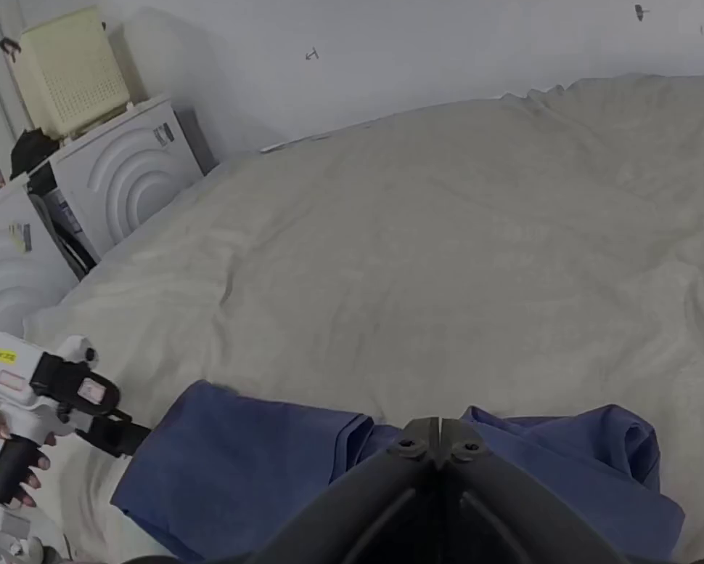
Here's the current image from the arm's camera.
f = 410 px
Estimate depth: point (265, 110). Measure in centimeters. 139.7 cm
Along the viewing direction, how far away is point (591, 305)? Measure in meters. 0.317 m
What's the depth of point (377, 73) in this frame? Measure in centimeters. 114.1 cm
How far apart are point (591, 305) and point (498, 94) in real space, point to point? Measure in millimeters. 916 mm
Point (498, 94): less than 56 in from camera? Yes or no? yes
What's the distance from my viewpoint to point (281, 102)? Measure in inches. 53.2 in
